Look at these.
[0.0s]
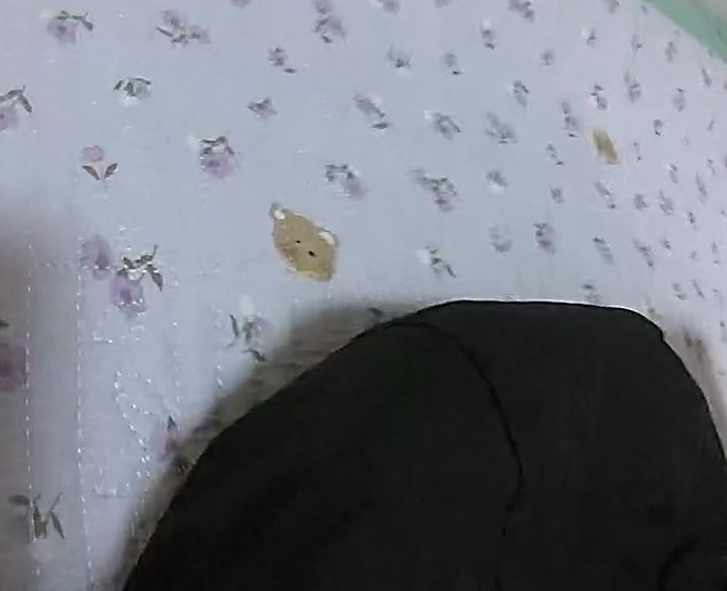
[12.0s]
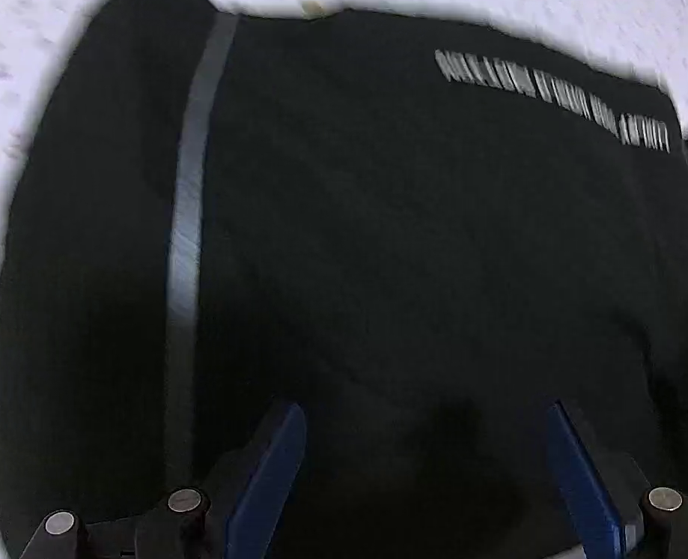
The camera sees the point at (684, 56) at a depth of 48 cm.
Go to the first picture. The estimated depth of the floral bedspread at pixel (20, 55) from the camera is 13 cm.
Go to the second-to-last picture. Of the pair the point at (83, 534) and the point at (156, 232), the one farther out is the point at (156, 232).
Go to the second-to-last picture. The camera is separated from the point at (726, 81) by 46 cm.
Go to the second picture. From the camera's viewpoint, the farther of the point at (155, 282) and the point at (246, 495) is the point at (155, 282).
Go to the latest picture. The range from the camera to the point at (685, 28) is 50 cm.
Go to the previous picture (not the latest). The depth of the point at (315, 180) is 18 cm.
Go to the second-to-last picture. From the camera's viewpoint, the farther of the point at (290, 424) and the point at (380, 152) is the point at (380, 152).
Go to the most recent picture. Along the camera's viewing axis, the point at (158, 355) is 15 cm out.
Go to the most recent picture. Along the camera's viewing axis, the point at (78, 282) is 15 cm out.
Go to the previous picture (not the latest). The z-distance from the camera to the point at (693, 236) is 35 cm.
